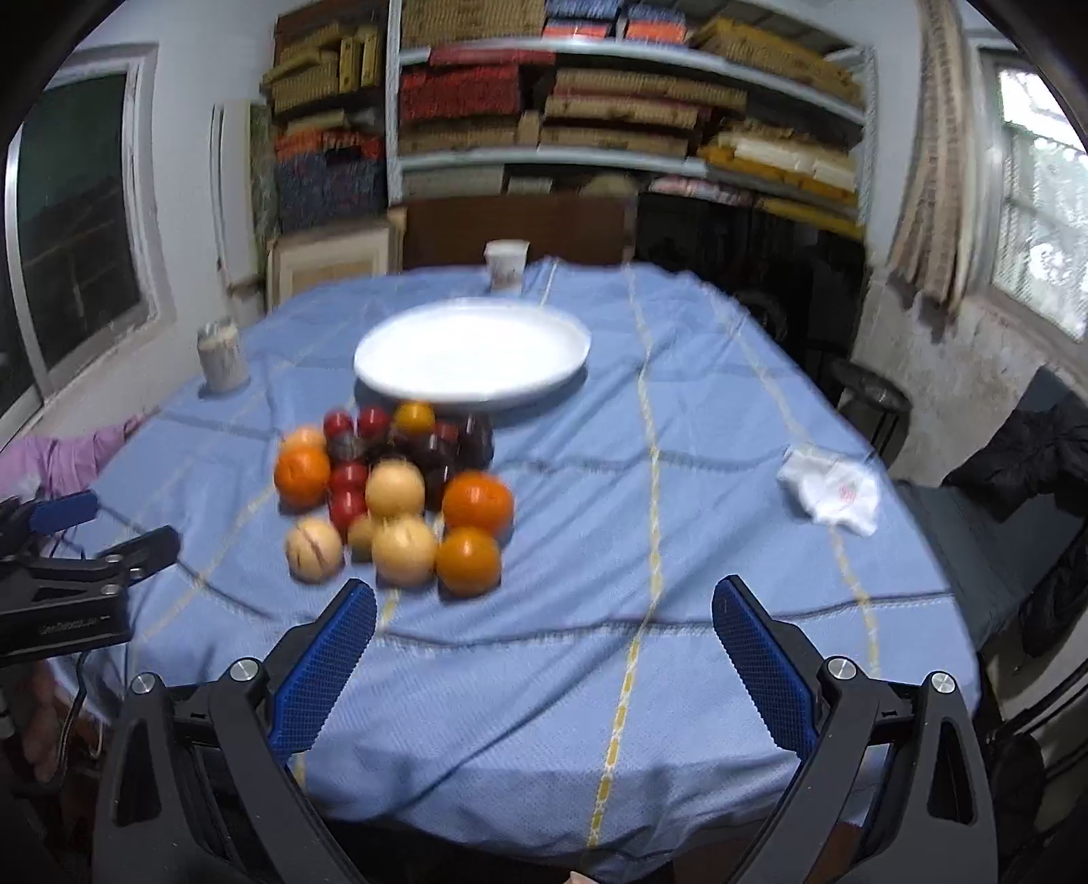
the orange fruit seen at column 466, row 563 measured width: 3.7 centimeters
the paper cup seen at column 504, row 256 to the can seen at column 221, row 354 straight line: 46.8 centimeters
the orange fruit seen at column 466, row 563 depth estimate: 22.2 centimeters
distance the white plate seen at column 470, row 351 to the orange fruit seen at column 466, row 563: 32.7 centimeters
